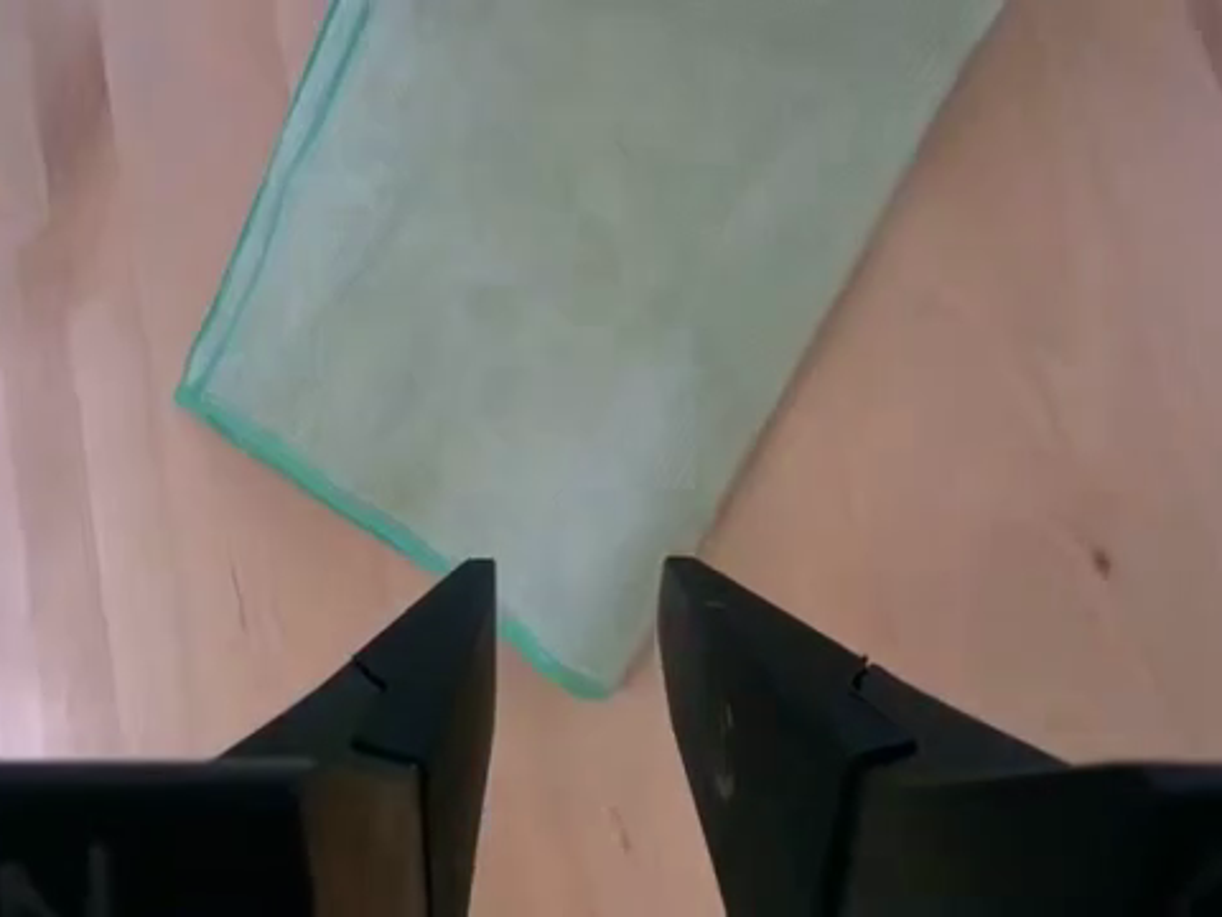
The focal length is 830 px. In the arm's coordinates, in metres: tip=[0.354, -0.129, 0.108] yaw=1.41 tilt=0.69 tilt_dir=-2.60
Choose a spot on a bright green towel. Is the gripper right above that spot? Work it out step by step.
Bright green towel: pixel (584, 177)
Spot straight below the gripper: (753, 603)
Error right in the picture ≈ -0.040 m
Error up in the picture ≈ 0.124 m
Picture right, in the arm's axes = (cos(yaw), sin(yaw)) = (cos(1.41), sin(1.41)) = (0.160, 0.987)
Picture up, in the arm's axes = (-sin(yaw), cos(yaw)) = (-0.987, 0.160)
Move = error right · picture right + error up · picture up = -0.040 · (0.160, 0.987) + 0.124 · (-0.987, 0.160) = (-0.129, -0.020) m
Goal = tip + move = (0.354, -0.129) + (-0.129, -0.020) = (0.225, -0.149) m
Distance to move = √((-0.129)² + (-0.020)²) = 0.131 m
Lined up (within 0.02 m)? 0.131 ≥ 0.02, so no
